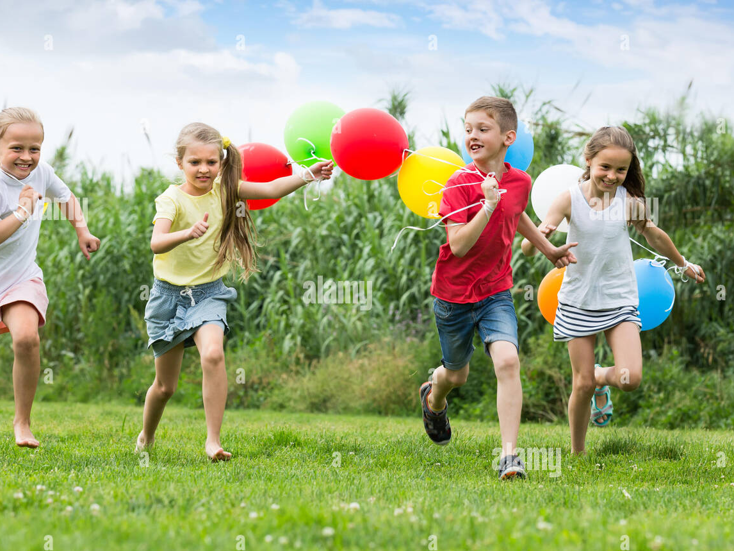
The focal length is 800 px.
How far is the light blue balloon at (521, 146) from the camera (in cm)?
491.4
